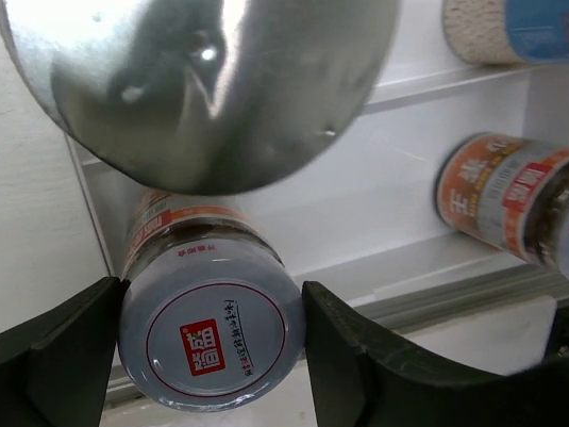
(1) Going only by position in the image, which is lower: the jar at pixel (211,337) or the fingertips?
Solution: the jar at pixel (211,337)
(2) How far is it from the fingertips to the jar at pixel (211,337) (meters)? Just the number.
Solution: 0.025
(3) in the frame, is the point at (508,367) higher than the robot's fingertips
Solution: no
